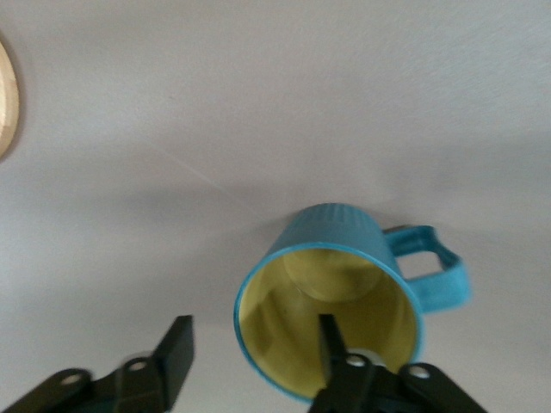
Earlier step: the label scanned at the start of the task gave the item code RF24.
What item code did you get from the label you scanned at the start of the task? The item code was RF24.
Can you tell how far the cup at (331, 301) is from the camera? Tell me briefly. 23.1 cm, roughly.
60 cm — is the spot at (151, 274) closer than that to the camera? Yes.
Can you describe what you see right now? I see a blue mug with a yellow inside on a plain light surface, with my two dark gripper fingers in front and the edge of a round, light wood-coloured object at the left.
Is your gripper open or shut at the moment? My gripper is open, with its two fingers apart.
